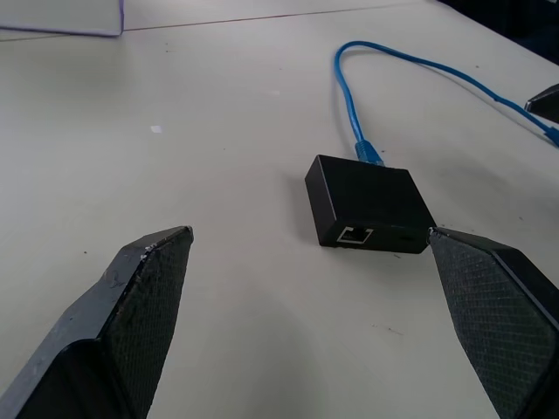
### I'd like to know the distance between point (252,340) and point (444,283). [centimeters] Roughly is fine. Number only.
6

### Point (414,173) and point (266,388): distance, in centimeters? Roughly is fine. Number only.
17

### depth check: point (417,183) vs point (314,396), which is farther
point (417,183)

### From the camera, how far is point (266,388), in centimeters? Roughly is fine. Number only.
11

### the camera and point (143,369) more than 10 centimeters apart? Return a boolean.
False

